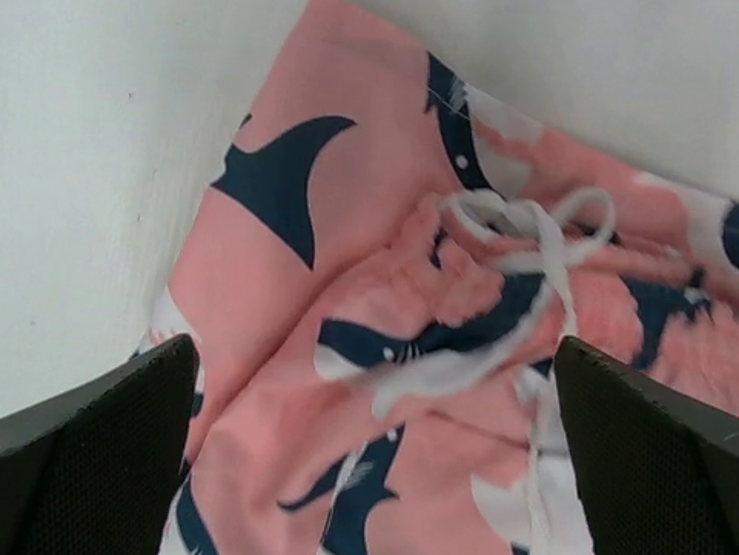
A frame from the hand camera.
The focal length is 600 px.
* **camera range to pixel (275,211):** 21cm
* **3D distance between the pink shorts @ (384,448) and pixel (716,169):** 16cm
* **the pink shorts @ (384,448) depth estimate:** 23cm
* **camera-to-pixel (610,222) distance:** 22cm
